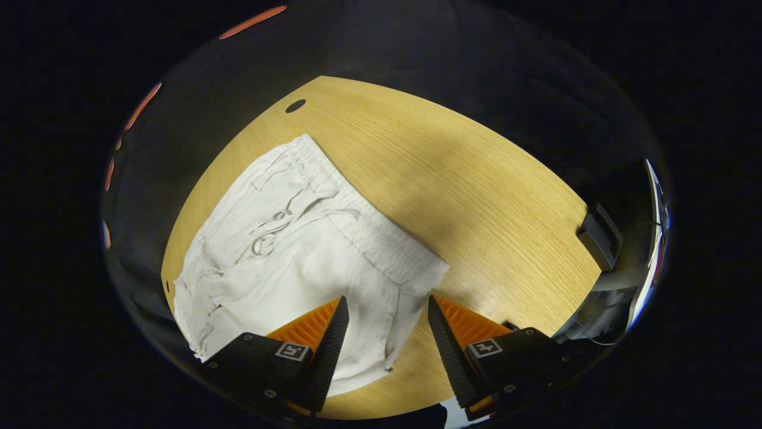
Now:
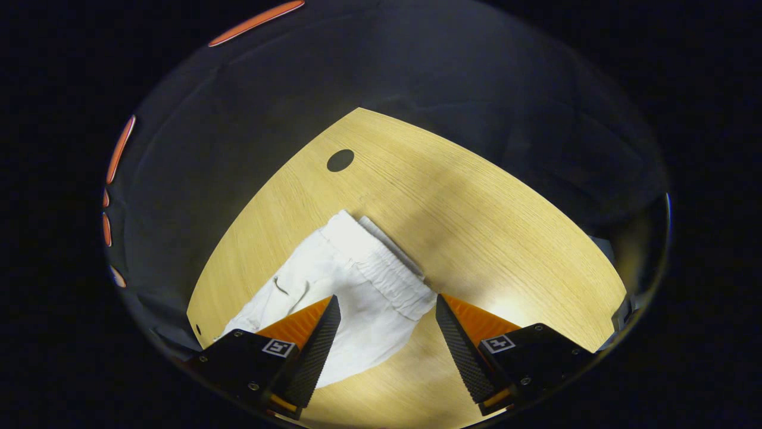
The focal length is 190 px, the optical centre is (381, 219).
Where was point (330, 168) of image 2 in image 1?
[287, 111]
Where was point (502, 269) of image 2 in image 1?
[393, 148]
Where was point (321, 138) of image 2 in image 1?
[288, 97]
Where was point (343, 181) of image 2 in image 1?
[294, 118]
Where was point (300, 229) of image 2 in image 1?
[258, 151]
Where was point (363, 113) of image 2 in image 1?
[323, 79]
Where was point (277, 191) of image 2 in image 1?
[248, 135]
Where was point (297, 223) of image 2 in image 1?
[257, 149]
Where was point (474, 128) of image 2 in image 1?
[423, 91]
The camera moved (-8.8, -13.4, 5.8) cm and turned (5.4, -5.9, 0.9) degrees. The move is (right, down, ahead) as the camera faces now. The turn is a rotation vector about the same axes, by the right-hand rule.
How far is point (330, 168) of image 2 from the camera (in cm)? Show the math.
Match in image 1: (287, 111)
Lens distortion: too large to triangulate
Depth ≈ 31.2 cm
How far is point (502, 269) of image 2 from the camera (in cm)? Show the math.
Match in image 1: (393, 148)
Lens distortion: too large to triangulate
Depth ≈ 16.1 cm
